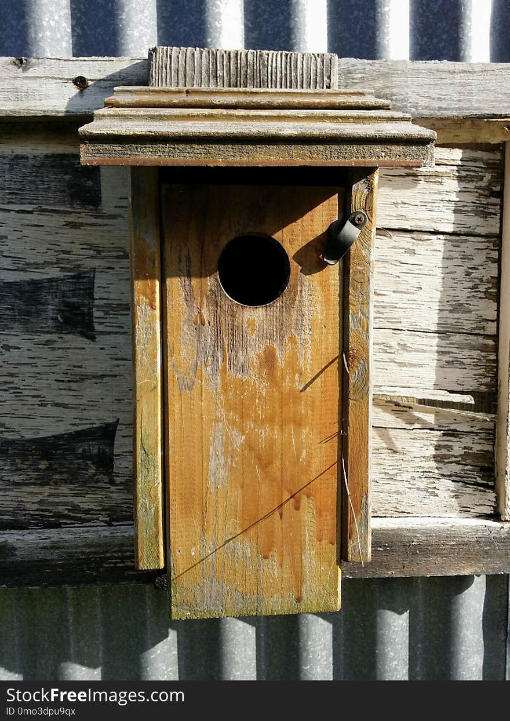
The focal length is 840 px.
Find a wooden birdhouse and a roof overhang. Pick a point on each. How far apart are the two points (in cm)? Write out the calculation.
Wooden birdhouse: at (253, 332), depth: about 65.9 cm
Roof overhang: at (250, 130), depth: about 58.5 cm
Gap across the image: about 13.8 cm
Depth gap = 65.9 - 58.5 = 7.4 cm
Total distance = sqrt(gap across the image^2 + depth gap^2) = sqrt(13.8^2 + 7.4^2) = 15.7 cm
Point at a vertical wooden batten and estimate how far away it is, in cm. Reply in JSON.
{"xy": [146, 366], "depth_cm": 66.1}
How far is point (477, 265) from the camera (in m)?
0.799
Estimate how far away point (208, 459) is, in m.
0.676
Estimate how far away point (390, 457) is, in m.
0.821
